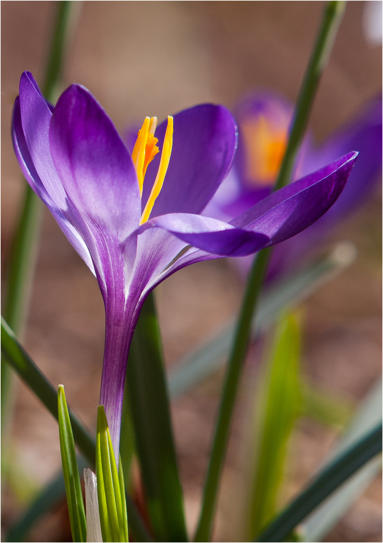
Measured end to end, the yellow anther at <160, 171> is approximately 2.0 centimetres.
